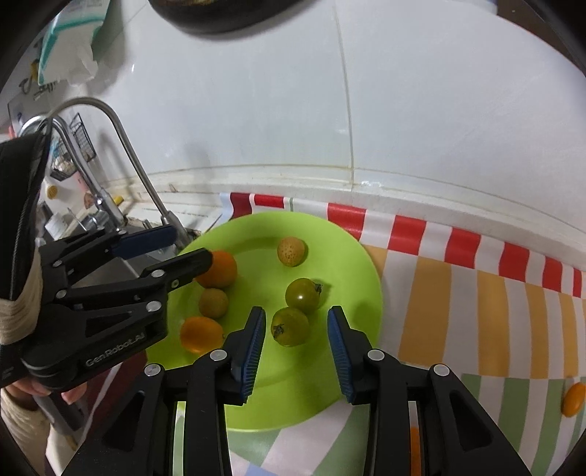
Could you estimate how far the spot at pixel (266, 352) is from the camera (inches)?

6.4 inches

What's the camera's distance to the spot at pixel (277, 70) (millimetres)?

162 millimetres

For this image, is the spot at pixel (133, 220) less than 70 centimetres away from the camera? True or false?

true

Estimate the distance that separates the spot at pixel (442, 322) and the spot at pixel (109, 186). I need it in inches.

31.4 inches

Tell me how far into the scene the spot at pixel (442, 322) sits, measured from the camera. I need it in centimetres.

15.3 centimetres

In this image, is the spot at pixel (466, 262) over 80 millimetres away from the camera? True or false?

true

